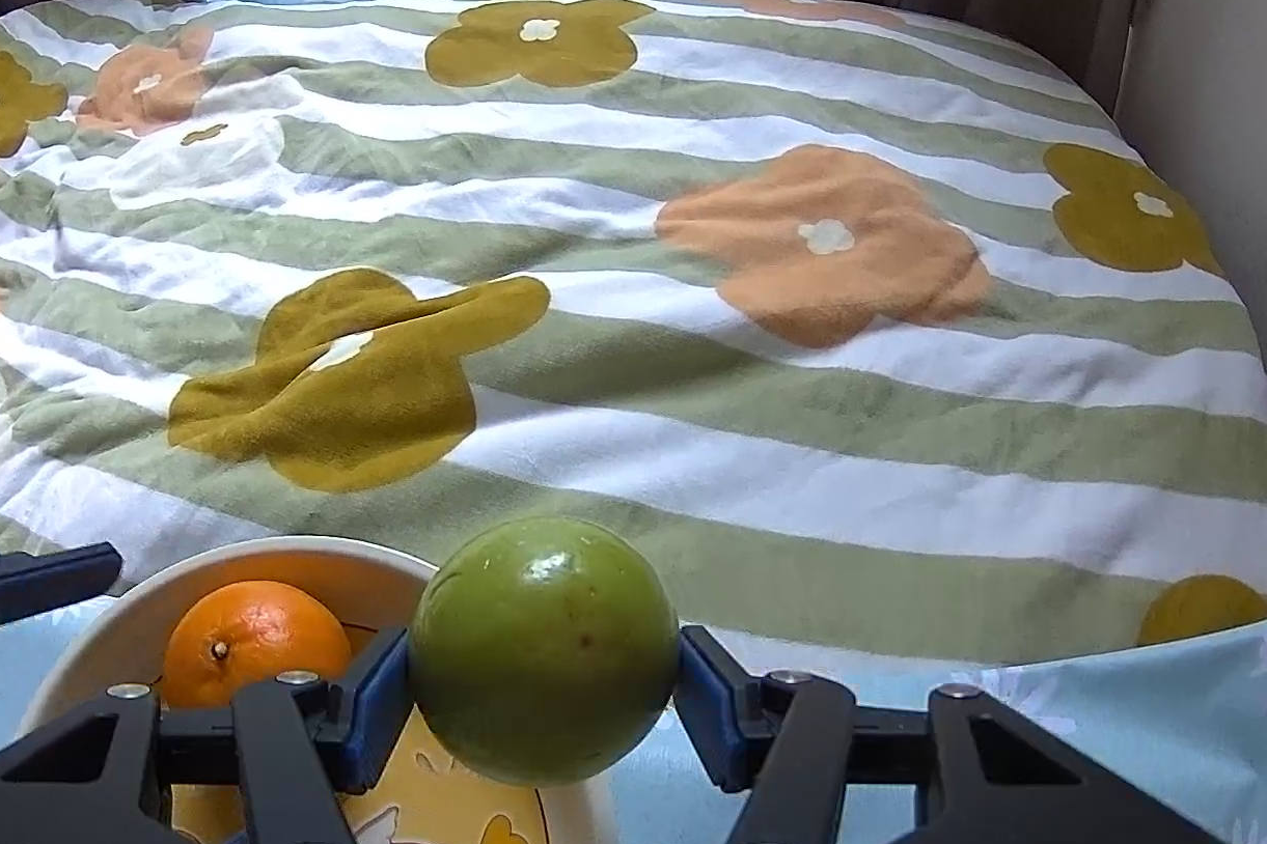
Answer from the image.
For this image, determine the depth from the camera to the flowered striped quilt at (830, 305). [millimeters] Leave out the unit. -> 556
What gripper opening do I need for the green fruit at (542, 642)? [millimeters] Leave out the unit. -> 43
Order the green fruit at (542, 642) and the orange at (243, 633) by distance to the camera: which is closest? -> green fruit
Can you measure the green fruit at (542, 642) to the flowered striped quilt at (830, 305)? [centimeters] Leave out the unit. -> 51.7
